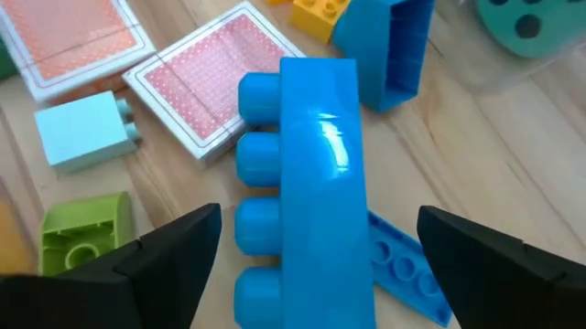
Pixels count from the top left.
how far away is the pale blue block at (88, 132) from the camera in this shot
About 155 mm

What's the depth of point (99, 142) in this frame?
About 154 mm

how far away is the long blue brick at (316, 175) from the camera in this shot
About 134 mm

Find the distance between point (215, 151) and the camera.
About 163 mm

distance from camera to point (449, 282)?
About 89 mm

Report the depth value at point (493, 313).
About 73 mm

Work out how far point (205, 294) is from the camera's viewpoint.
About 154 mm

